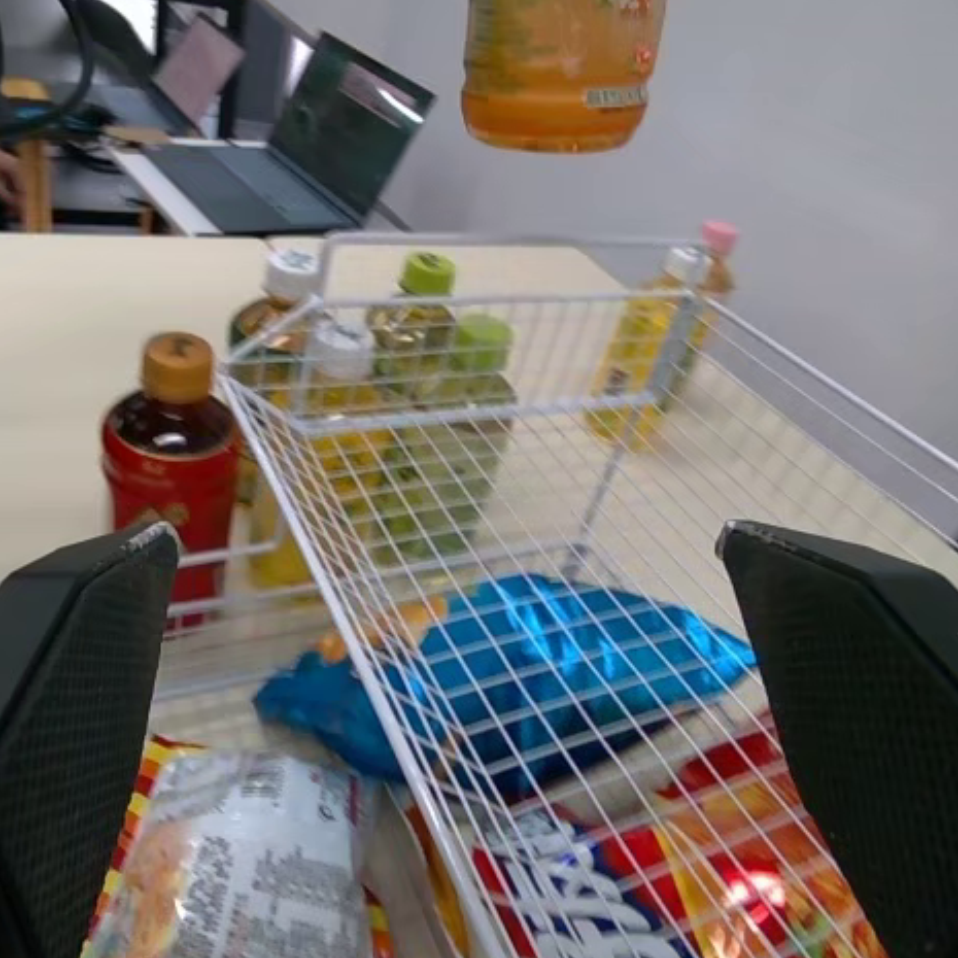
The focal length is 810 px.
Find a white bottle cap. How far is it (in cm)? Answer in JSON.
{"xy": [291, 268], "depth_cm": 43.2}
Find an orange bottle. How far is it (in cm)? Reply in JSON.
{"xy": [561, 46], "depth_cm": 23.7}
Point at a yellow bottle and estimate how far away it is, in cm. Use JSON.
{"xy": [340, 351], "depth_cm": 36.6}
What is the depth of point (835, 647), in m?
0.078
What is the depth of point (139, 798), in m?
0.313
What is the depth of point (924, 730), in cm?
6.5
